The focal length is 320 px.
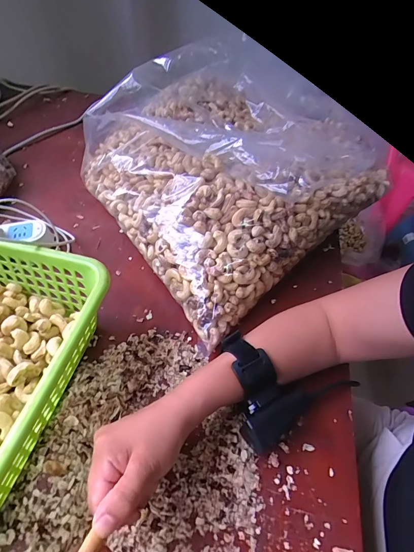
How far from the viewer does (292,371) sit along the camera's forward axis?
1.063 feet

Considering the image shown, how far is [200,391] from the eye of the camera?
0.908 feet

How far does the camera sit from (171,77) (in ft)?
1.899

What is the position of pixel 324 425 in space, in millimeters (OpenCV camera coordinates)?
(123, 157, 331)

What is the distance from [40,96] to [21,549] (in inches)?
38.96

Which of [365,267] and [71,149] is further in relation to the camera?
[365,267]

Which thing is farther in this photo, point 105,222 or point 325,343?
point 105,222

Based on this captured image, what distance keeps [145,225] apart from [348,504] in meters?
0.373

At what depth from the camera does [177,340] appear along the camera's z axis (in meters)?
0.387

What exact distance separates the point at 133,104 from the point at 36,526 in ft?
1.818

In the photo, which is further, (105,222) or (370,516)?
(105,222)

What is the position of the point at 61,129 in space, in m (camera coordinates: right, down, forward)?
(-0.343, -0.345, 0.741)

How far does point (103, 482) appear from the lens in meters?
0.230

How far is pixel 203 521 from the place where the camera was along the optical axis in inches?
10.81

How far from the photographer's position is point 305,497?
28.9cm

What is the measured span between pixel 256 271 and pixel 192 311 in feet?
0.308

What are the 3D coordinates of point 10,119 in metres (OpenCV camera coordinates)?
(-0.479, -0.381, 0.768)

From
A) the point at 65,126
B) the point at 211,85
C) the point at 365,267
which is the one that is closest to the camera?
the point at 211,85

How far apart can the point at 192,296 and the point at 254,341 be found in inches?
4.02

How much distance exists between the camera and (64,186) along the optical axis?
59.5 cm

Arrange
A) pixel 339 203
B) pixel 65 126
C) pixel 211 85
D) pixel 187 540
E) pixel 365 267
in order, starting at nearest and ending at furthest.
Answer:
pixel 187 540 → pixel 339 203 → pixel 211 85 → pixel 65 126 → pixel 365 267

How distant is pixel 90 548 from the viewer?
20.0 cm

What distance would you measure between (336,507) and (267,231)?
0.293 metres
